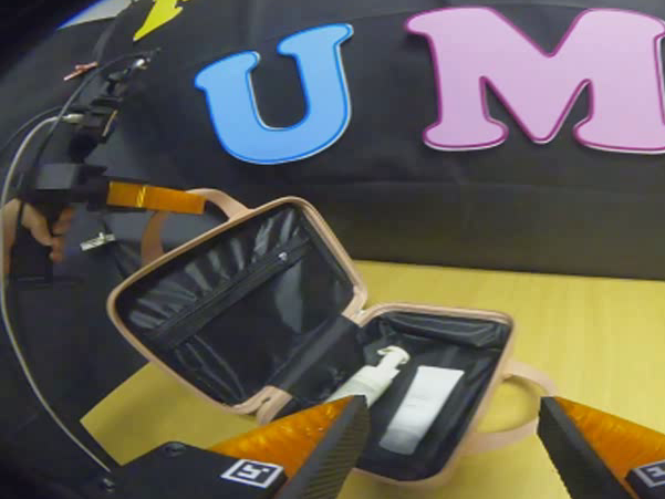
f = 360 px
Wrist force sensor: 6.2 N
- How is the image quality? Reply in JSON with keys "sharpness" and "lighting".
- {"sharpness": "slightly soft", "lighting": "adequate"}
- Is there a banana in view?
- No, there is no banana in view.
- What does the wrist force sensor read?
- The wrist force sensor reads 6.2 N.
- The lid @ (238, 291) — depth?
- About 433 millimetres.
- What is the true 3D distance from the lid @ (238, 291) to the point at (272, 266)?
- About 64 millimetres.
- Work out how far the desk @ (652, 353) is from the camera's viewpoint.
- About 310 millimetres.
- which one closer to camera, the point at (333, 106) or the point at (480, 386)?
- The point at (480, 386).
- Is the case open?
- Yes, it's open.
